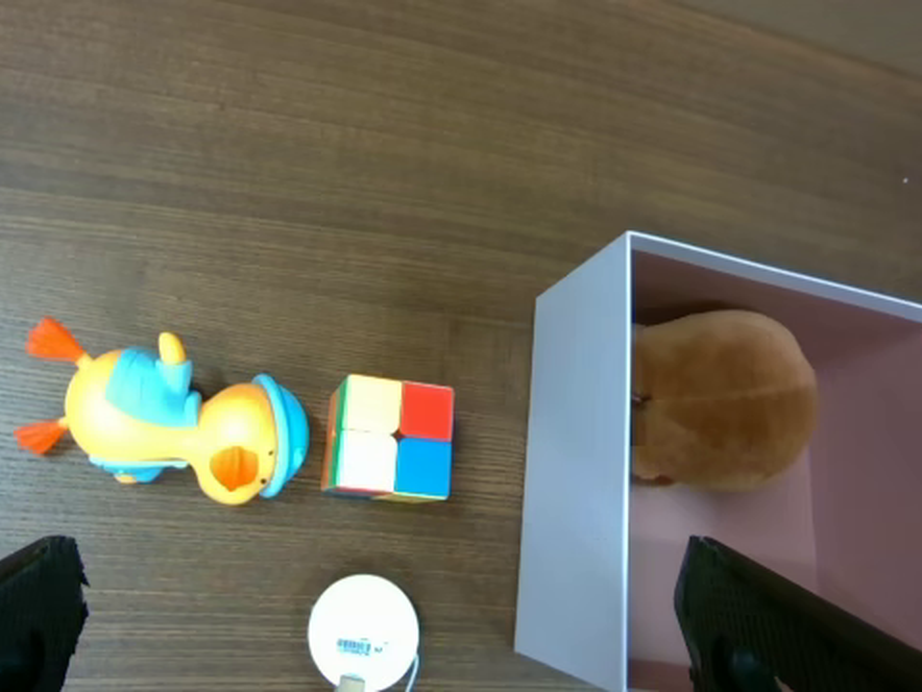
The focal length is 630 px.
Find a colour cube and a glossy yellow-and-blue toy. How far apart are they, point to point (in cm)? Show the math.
Colour cube: at (392, 416), depth ≈ 27.5 cm
Glossy yellow-and-blue toy: at (145, 425), depth ≈ 25.2 cm
Gap across the image ≈ 10.1 cm
Depth gap = 27.5 - 25.2 = 2.3 cm
Distance = √(gap across the image² + depth gap²) = √(10.1² + 2.3²) = 10.4 cm
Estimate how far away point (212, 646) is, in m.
0.278
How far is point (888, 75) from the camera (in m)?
0.498
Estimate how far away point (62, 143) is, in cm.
32.7
